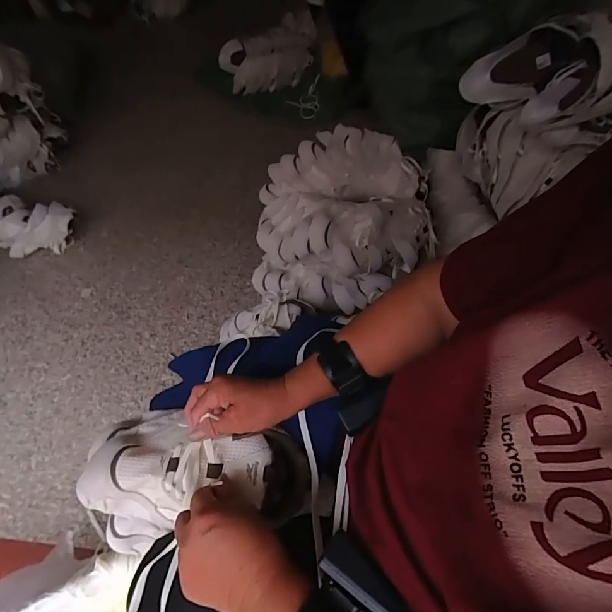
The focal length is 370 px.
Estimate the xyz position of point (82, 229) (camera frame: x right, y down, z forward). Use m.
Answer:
(-0.763, -0.259, 1.279)

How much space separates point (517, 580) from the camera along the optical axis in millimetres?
194

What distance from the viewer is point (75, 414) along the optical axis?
0.911 metres

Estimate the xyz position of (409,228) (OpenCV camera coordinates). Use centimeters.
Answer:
(23.1, -17.3, 83.9)

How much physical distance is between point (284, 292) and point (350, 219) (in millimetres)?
232

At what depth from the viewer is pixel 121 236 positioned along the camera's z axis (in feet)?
4.209

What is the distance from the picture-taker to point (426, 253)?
92.2 centimetres

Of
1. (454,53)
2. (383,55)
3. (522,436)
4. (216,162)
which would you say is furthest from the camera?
(216,162)

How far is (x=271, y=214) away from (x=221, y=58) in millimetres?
1296

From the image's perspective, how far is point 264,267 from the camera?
1.017 metres

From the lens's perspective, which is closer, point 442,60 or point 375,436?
point 375,436

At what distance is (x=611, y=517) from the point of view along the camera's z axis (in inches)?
6.77

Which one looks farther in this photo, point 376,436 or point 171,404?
point 171,404

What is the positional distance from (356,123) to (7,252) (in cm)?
132.9

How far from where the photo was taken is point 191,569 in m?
0.309

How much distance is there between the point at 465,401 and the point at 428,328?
113 millimetres

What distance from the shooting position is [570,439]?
0.663 feet

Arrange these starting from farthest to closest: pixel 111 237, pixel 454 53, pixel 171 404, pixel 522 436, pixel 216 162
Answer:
1. pixel 216 162
2. pixel 111 237
3. pixel 454 53
4. pixel 171 404
5. pixel 522 436

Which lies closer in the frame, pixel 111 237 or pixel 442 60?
pixel 442 60

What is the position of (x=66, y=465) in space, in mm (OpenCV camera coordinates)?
(-537, 357, 841)

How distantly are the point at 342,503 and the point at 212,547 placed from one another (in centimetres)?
13.0

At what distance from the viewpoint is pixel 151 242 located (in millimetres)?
1209

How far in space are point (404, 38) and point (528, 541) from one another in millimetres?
1265
